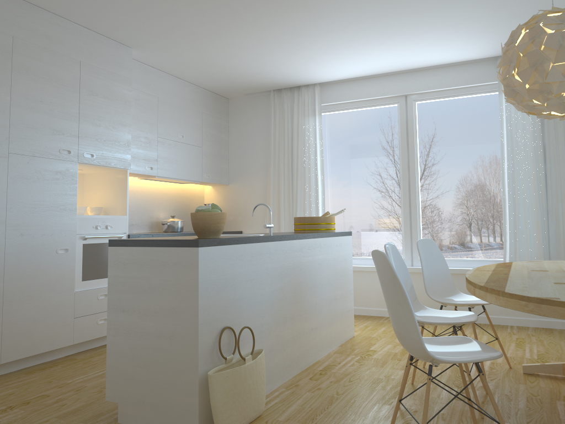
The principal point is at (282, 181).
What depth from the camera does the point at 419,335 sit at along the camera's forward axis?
193cm

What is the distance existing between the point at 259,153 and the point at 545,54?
4.05 metres

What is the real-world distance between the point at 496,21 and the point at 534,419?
10.1ft

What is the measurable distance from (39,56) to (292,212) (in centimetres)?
321

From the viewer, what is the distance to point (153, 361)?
2.47m

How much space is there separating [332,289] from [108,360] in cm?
195

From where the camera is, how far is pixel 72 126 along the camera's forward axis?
3954 mm

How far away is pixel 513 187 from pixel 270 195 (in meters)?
2.71

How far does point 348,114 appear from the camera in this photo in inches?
230

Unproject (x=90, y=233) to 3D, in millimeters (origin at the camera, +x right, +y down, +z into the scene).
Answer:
(-1608, 437, 4096)

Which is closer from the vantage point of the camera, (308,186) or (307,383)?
(307,383)

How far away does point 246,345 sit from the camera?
9.05 ft

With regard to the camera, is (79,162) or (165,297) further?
(79,162)

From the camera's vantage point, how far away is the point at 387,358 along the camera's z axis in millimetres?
3711

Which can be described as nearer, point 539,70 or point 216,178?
point 539,70

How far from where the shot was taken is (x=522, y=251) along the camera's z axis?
4724 mm

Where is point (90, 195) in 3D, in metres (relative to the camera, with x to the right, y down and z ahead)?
(-1.85, 0.14, 4.70)

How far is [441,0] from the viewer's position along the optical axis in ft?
12.2

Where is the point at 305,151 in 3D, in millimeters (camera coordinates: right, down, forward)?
(281, -355, 5854)

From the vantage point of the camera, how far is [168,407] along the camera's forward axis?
2412mm

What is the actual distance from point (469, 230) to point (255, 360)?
11.1 ft

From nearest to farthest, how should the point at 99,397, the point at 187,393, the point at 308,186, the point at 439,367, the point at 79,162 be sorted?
the point at 187,393 < the point at 99,397 < the point at 439,367 < the point at 79,162 < the point at 308,186

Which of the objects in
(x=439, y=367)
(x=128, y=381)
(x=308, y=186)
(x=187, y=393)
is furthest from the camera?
(x=308, y=186)
